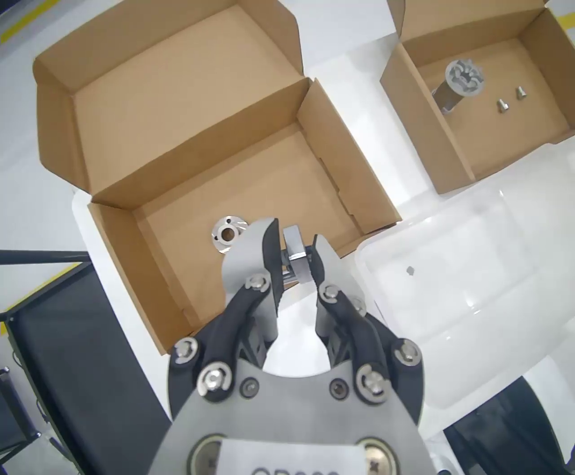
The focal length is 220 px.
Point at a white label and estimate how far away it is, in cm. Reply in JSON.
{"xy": [242, 457], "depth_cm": 4.6}
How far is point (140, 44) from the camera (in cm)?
28.7
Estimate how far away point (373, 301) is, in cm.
30.7
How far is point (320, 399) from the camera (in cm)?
5.6
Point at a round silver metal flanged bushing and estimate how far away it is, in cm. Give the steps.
Position in the image: (228, 228)
Endpoints: (214, 246), (238, 216)
Size in pixels = sqrt((238 - 214)^2 + (246 - 216)^2) = 38 px
Real size: about 5.4 cm
Distance from the camera = focal length * real size / size in pixels = 220 * 5.4 / 38 = 31.3 cm
